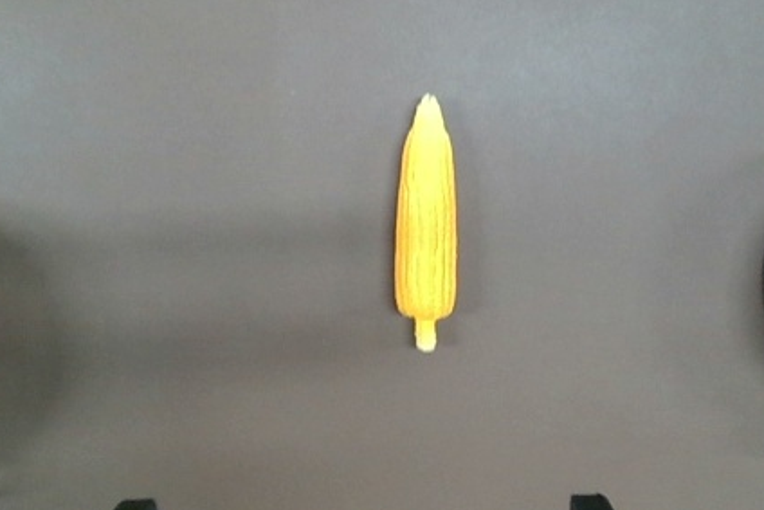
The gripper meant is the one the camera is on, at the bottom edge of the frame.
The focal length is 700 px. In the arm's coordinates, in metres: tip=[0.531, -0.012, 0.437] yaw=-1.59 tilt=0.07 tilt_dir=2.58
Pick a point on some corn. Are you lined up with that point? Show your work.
Corn: at (427, 193)
Going straight down, the gripper lands at: (412, 239)
Offset right in the image: about 0.012 m
Offset up in the image: about 0.036 m
Image right, in the arm's axes = (cos(yaw), sin(yaw)) = (cos(-1.59), sin(-1.59)) = (-0.019, -1.000)
Image up, in the arm's axes = (-sin(yaw), cos(yaw)) = (1.000, -0.019)
Move = offset right * image right + offset up * image up = 0.012 * (-0.019, -1.000) + 0.036 * (1.000, -0.019) = (0.036, -0.013) m
Goal = tip + move = (0.531, -0.012) + (0.036, -0.013) = (0.567, -0.025) m
Distance to move = sqrt(0.036^2 + (-0.013)^2) = 0.038 m
Lined up (within 0.02 m)? 0.038 >= 0.02, so no
